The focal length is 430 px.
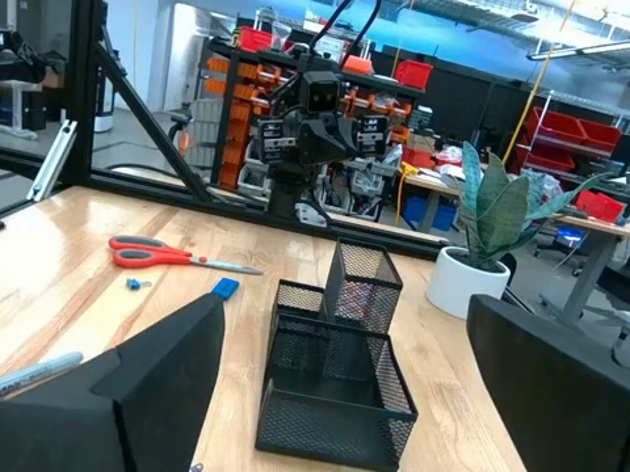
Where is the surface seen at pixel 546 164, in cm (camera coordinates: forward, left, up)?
(462.9, -250.0, 77.3)

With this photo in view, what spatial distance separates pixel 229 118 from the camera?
8.349 ft

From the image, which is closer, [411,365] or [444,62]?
[411,365]

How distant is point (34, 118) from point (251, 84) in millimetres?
3155

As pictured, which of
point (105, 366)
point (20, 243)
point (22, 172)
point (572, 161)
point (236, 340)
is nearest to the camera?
point (105, 366)

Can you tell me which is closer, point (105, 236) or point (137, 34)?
point (105, 236)

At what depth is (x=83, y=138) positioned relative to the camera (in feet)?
2.220

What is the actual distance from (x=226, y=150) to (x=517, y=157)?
3511mm

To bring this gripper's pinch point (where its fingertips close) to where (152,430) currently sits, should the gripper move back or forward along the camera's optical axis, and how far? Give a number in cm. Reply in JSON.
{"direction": "back", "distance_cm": 4.3}

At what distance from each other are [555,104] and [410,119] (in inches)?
138.41

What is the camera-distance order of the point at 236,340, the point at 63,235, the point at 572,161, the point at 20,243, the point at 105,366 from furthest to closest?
the point at 572,161 → the point at 63,235 → the point at 20,243 → the point at 236,340 → the point at 105,366

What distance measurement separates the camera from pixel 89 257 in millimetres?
479

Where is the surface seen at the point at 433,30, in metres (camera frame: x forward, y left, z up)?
(4.733, -1.317, 2.286)

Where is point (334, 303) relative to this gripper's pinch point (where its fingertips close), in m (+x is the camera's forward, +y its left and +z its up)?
(0.280, -0.010, -0.043)

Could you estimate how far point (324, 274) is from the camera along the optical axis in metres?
0.603

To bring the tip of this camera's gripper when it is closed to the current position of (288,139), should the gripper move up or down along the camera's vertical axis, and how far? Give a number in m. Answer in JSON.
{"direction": "up", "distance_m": 0.150}

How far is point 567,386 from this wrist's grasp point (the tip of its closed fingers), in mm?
52

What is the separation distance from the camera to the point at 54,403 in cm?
5.3

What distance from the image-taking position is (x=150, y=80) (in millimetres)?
5163

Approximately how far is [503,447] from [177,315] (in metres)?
0.359

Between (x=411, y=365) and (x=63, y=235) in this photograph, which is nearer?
(x=411, y=365)

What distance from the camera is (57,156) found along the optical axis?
636mm

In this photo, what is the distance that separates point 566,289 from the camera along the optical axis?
3.537m

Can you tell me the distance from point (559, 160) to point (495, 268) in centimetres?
476.6

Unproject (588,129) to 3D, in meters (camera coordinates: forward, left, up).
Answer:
(4.558, -2.907, 1.138)

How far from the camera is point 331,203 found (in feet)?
8.027

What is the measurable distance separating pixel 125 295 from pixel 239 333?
12.5 cm
